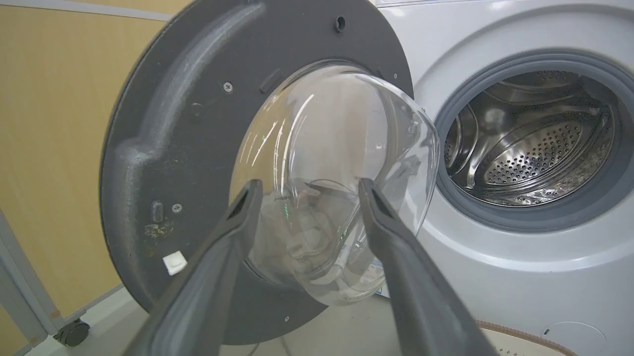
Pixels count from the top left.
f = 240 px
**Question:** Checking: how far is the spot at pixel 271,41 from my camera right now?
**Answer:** about 8.7 in

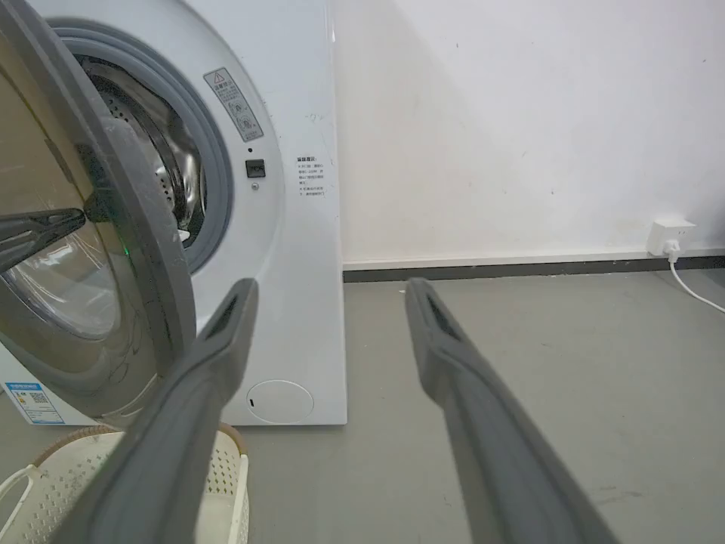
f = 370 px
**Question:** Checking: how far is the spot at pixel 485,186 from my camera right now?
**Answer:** about 38.8 in

